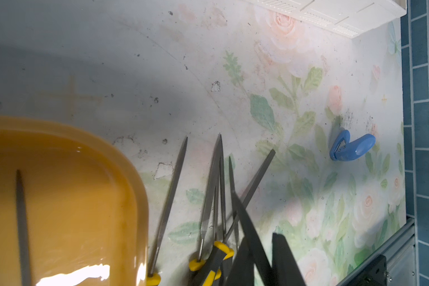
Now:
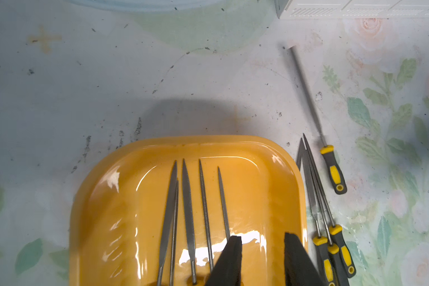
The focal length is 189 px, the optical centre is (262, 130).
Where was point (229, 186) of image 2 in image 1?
[42, 201]
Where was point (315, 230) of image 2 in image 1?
[196, 251]
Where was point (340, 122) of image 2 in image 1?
[240, 121]
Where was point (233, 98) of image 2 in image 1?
[69, 63]
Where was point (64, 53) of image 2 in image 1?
out of view
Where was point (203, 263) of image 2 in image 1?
out of view
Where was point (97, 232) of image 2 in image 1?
out of view
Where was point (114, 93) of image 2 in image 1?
out of view
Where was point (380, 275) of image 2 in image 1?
out of view
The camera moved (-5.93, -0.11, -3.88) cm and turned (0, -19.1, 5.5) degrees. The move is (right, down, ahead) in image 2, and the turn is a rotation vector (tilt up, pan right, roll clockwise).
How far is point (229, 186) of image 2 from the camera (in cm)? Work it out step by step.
Match in image 1: (42, 201)
Lens distortion: small, but non-square pixels can throw off triangulation
Depth ~ 21.0 cm
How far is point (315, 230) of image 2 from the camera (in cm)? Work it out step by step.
Match in image 1: (196, 251)
Lens distortion: small, but non-square pixels can throw off triangulation
Depth ~ 23.8 cm
